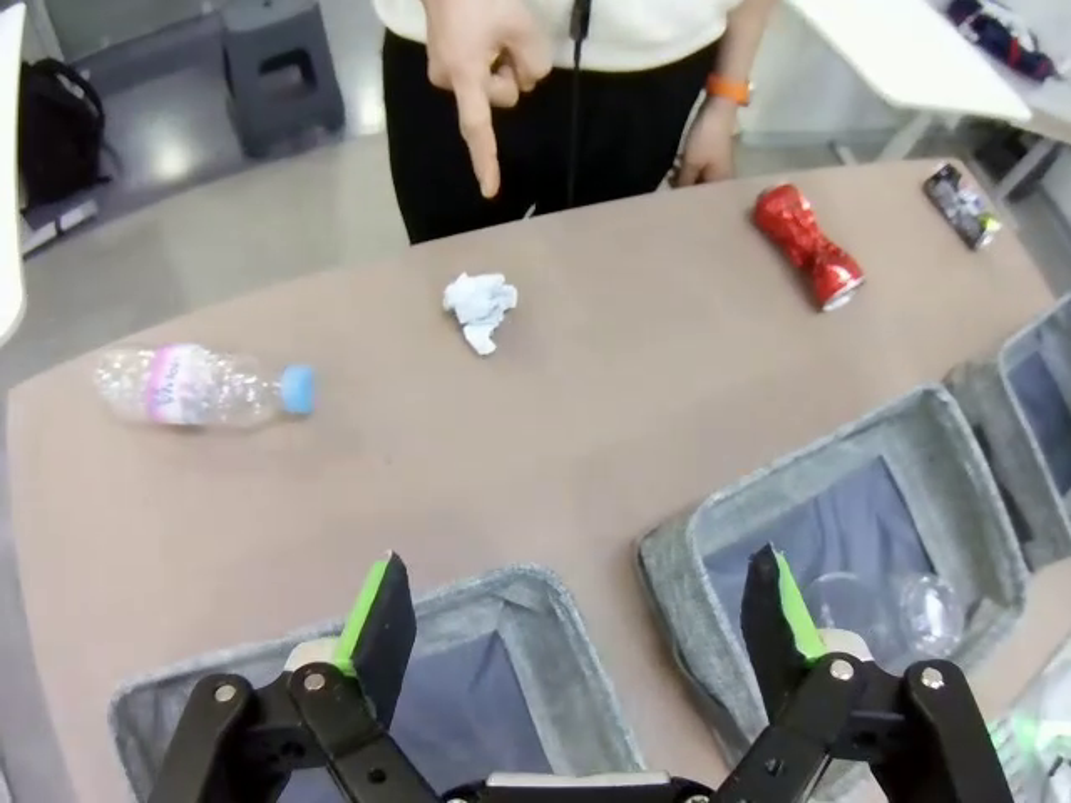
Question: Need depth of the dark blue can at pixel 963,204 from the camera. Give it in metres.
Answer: approx. 0.612 metres

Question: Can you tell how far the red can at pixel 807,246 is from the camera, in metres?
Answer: approx. 0.514 metres

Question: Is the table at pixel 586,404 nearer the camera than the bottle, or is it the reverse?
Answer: the bottle

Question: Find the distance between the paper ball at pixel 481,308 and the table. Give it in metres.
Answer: approx. 0.105 metres

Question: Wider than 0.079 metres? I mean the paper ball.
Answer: no

